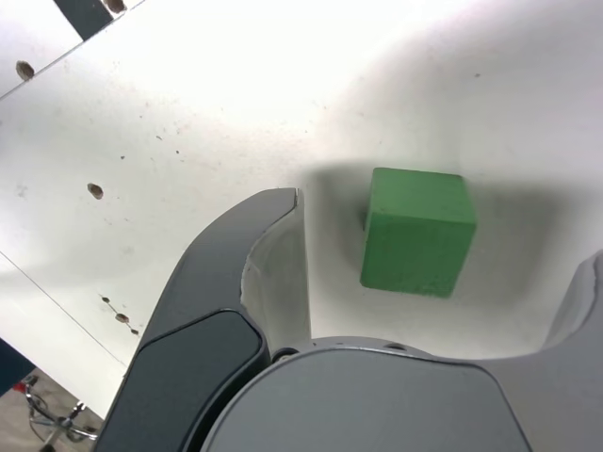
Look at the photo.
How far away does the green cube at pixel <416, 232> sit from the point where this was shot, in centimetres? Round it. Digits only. 13
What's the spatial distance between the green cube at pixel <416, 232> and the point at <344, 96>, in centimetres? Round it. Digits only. 7
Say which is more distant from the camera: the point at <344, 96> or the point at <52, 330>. point at <52, 330>
